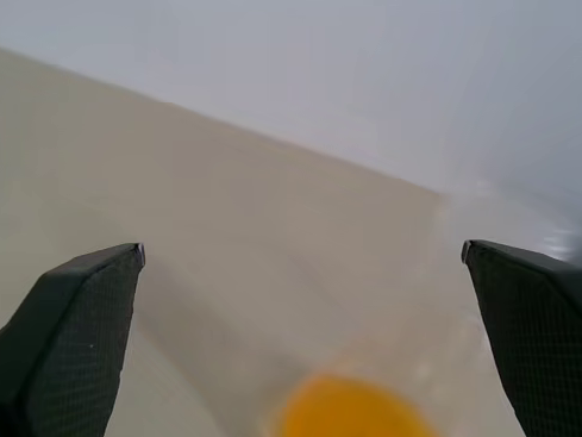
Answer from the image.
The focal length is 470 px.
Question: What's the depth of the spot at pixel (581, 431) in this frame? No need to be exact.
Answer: ~6 centimetres.

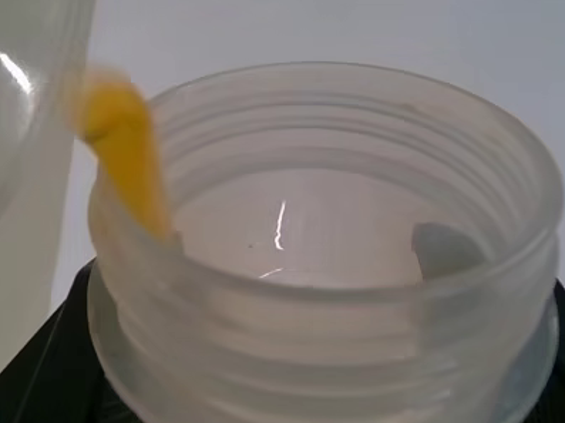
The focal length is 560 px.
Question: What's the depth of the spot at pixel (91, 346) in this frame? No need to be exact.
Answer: ~7 centimetres.

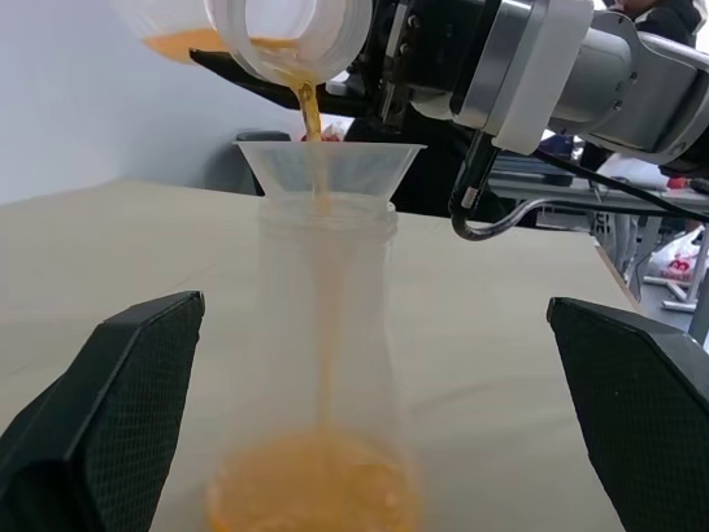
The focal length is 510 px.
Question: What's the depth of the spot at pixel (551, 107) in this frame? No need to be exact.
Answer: ~19 centimetres.

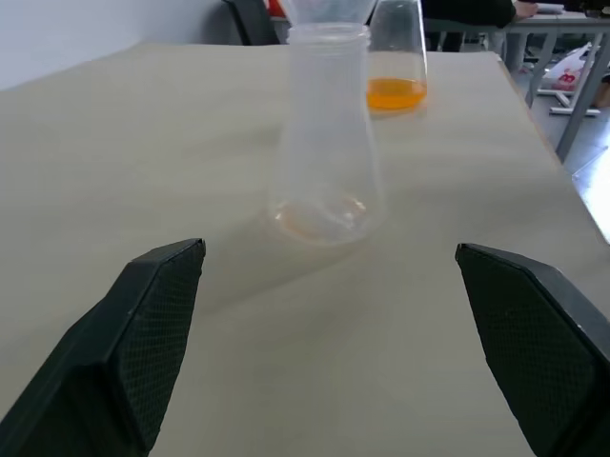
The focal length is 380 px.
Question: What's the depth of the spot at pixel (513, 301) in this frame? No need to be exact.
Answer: ~8 centimetres.

